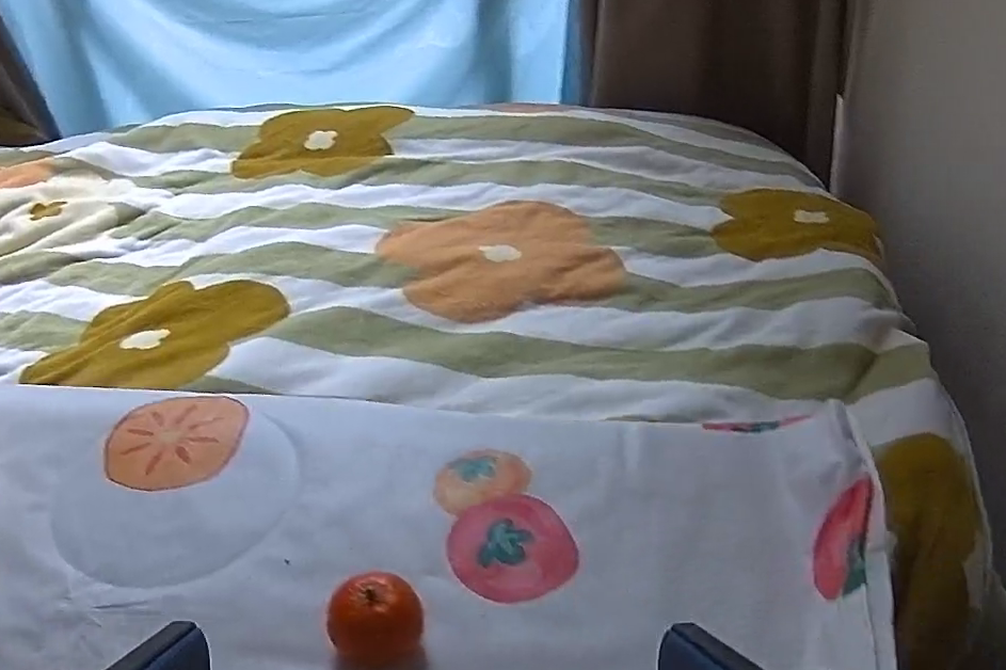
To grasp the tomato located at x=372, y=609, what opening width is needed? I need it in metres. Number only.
0.037
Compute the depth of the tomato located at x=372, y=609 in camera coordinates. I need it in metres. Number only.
0.293
